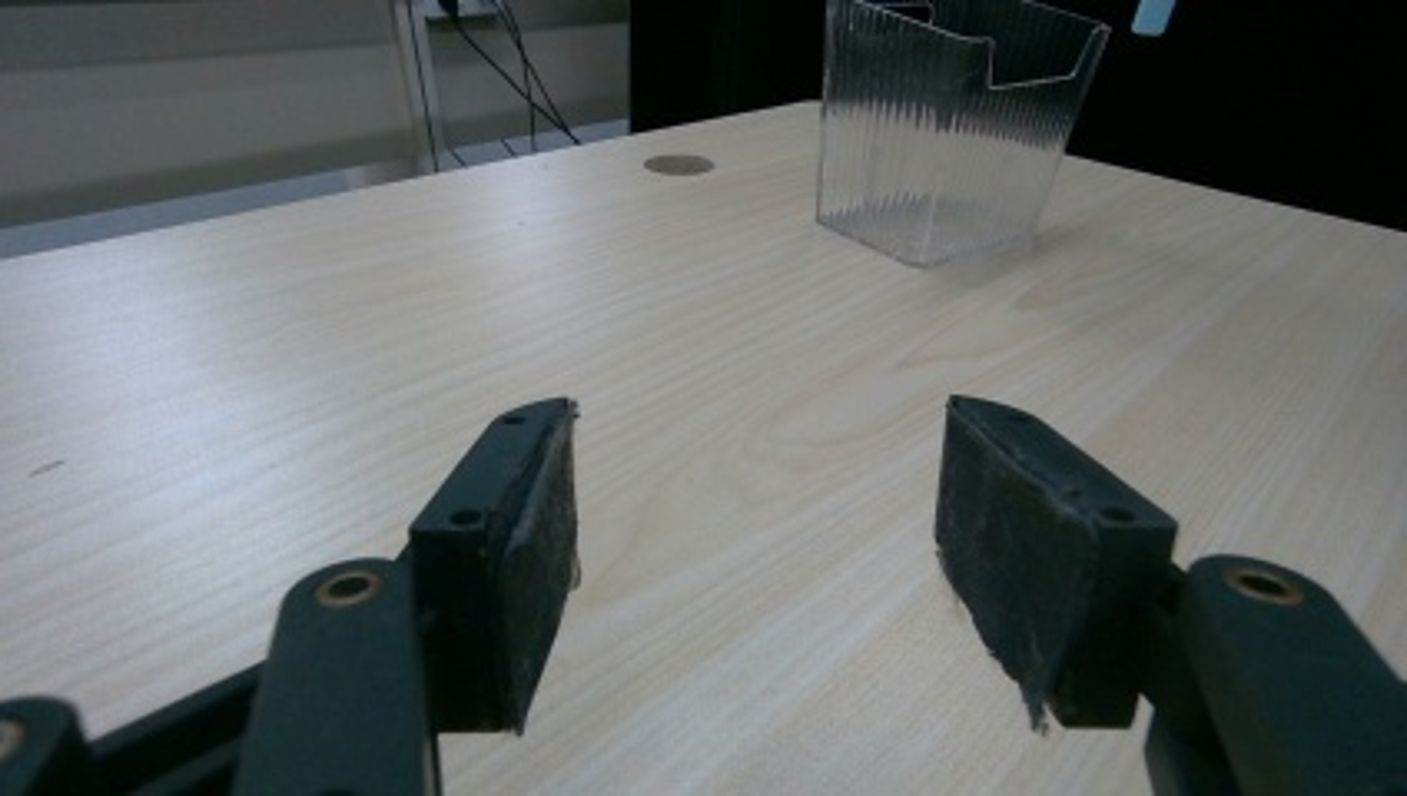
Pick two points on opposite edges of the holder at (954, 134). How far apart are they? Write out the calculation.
Physical size ≈ 12.2 cm
Opposite edges: (820, 126), (1065, 138)
Size in the image = √((1065 − 820)² + (138 − 126)²) = 245 px
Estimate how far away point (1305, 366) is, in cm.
29.4
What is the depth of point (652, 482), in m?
0.216
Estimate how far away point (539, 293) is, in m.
0.319
